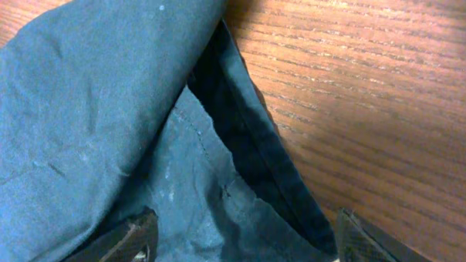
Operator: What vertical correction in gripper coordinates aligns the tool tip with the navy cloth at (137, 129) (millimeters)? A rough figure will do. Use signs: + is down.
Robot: -24
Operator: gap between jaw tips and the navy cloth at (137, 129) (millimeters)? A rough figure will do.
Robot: 70
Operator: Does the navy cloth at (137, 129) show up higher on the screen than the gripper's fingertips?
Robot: yes
